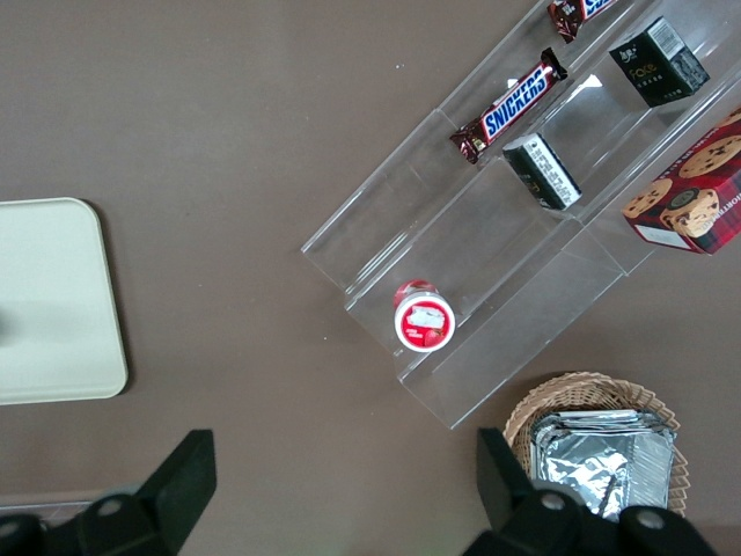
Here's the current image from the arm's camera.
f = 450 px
To line the hand up with the cookie box at [689, 196], how far left or right, and how far up or down? No need to be exact.
Go 10 in right and 4 in up.
What distance lies between the red-lidded bottle at [423, 319] and the tips of the gripper? No need to be exact.
It's 10 in.
What is the projected distance from the fingertips to the cookie box at [689, 196] along the approach direction? No need to be exact.
Estimated 8 in.
